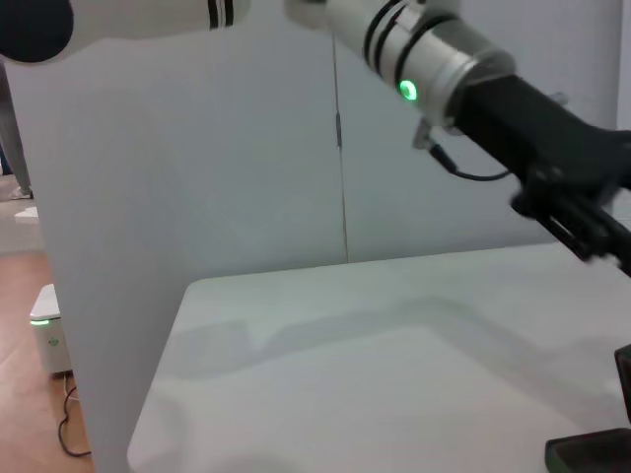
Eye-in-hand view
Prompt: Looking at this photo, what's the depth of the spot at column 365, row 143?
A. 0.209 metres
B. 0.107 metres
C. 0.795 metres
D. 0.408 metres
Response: C

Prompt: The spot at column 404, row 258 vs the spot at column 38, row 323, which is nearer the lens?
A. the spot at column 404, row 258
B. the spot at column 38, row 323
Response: A

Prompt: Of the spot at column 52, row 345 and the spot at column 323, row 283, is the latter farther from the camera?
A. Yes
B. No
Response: B

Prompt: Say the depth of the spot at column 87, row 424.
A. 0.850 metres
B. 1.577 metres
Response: A

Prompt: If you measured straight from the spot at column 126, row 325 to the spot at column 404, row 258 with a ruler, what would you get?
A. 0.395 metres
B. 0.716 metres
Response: A

